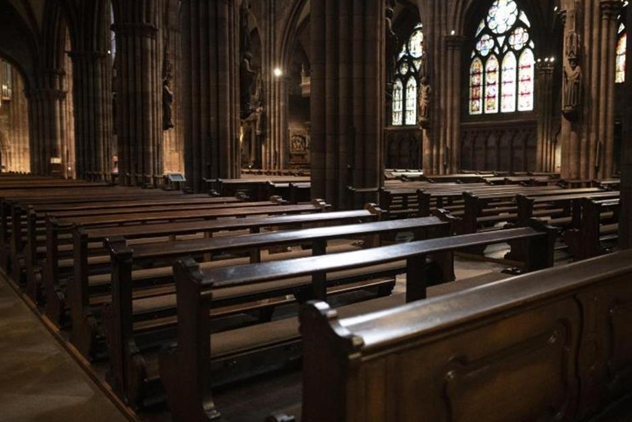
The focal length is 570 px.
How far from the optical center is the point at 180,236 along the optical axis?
7375mm

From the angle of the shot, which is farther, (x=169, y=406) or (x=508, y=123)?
(x=508, y=123)

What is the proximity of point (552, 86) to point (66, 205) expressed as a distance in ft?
84.1

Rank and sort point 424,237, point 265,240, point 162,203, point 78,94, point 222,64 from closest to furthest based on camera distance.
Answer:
point 265,240 < point 424,237 < point 162,203 < point 222,64 < point 78,94

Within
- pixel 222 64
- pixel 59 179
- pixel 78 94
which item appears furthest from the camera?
pixel 78 94

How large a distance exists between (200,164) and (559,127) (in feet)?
62.1

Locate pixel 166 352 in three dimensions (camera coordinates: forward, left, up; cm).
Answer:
(317, 82, -78)

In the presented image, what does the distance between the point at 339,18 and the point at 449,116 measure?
13.6 meters

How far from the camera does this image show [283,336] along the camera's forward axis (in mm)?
3532

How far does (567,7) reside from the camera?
18.5 meters

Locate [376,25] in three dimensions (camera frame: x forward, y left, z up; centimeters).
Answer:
(1047, -111, 338)

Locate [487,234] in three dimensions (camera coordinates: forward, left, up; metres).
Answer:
(4.21, -1.26, -0.17)

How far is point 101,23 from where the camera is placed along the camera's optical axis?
23.4 meters

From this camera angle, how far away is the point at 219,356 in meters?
3.19

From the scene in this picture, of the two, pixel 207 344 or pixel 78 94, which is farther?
pixel 78 94

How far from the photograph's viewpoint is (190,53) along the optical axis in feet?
49.9

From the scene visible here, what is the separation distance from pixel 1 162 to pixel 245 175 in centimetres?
2116

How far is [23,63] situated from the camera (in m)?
29.5

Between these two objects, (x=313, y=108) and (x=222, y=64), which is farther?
(x=222, y=64)

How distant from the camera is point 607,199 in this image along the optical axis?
9.48 metres

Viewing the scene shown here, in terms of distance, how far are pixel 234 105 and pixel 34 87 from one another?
18.5 m

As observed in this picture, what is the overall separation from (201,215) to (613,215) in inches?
287

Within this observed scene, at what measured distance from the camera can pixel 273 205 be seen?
7185 mm
